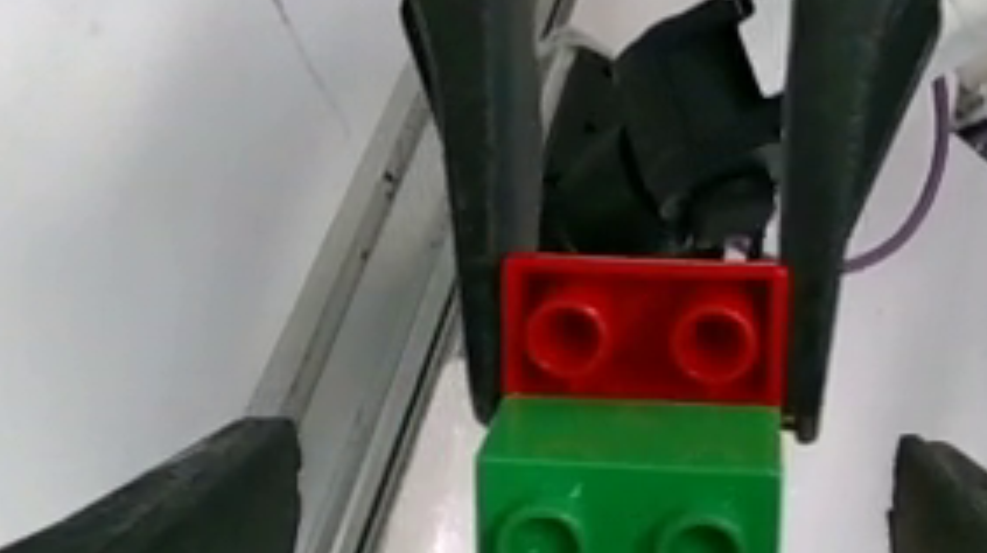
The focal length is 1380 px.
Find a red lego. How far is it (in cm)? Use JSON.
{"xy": [677, 330], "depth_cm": 15.4}
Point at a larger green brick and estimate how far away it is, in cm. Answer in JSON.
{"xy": [628, 519], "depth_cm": 14.0}
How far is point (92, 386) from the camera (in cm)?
48.8
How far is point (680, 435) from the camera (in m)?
0.147
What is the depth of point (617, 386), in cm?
15.9
